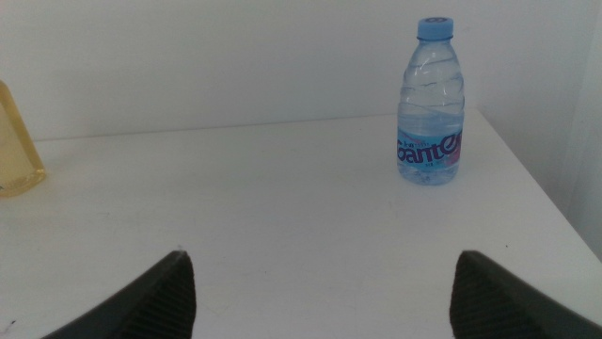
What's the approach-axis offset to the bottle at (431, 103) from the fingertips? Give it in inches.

About 12 in

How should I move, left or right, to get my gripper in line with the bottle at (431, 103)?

Right

